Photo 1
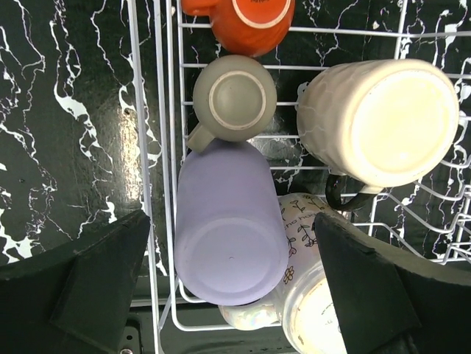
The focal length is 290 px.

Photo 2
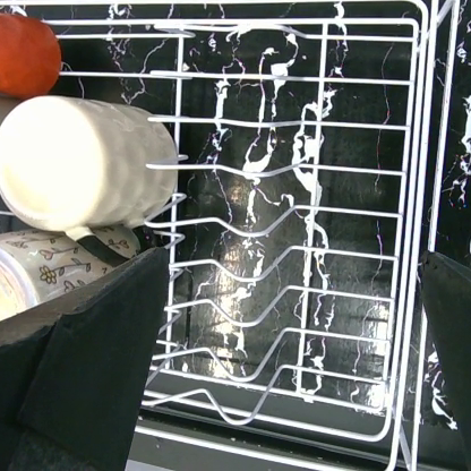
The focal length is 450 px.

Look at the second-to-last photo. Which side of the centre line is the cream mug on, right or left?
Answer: right
